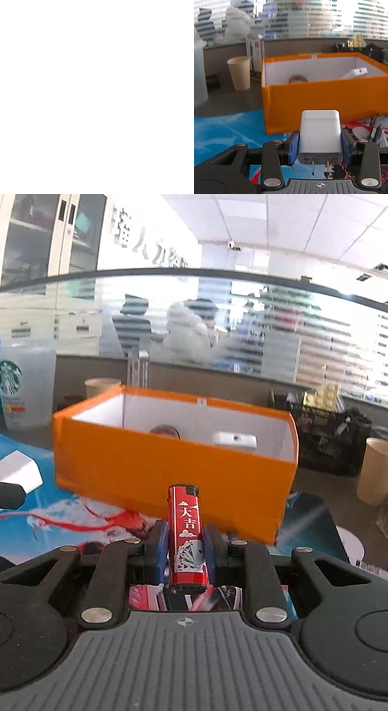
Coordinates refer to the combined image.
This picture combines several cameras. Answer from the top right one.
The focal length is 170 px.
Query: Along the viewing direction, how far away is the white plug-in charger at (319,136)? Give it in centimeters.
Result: 13.3cm or so.
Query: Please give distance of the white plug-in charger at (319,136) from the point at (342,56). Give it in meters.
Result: Roughly 0.392m.
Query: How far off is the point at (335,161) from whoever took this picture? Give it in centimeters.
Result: Roughly 12.4cm.
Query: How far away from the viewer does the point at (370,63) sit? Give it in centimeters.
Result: 41.4cm or so.
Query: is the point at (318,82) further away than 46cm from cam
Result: no
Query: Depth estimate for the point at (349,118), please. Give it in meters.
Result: About 0.329m from the camera.
